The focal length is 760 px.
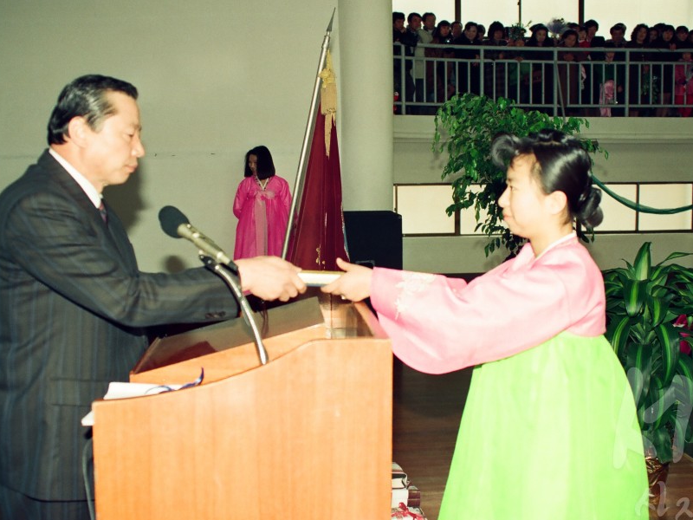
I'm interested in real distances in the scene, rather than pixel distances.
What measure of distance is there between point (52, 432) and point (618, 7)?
9.06 meters

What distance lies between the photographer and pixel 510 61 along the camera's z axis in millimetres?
7360

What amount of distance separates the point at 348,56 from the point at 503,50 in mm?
2959

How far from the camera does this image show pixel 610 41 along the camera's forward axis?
8027mm

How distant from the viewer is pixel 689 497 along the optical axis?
10.0ft

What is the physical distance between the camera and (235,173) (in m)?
5.65

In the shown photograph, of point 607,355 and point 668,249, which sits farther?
point 668,249

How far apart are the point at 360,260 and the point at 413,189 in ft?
14.1

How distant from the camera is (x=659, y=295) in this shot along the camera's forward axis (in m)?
3.04

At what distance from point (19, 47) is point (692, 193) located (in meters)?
7.48

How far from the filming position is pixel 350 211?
4.98 metres

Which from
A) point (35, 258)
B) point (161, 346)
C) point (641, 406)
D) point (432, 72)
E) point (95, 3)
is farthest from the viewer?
point (432, 72)

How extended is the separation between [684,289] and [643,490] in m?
2.01

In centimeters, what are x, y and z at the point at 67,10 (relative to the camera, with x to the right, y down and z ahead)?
(-200, -178, 551)

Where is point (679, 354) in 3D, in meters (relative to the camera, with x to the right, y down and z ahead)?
(1.31, 0.37, 2.95)

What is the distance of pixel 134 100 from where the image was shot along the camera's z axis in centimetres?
147

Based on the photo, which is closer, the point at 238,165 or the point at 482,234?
the point at 238,165

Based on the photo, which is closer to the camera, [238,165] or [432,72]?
[238,165]

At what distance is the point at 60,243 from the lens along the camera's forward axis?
1.29m

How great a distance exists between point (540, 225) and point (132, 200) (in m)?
4.58

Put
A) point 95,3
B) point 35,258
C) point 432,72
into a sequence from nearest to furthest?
point 35,258 → point 95,3 → point 432,72

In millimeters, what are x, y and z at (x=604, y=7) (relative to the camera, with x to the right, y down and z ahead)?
(3055, -2994, 8911)

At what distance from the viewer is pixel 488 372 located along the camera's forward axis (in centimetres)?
149
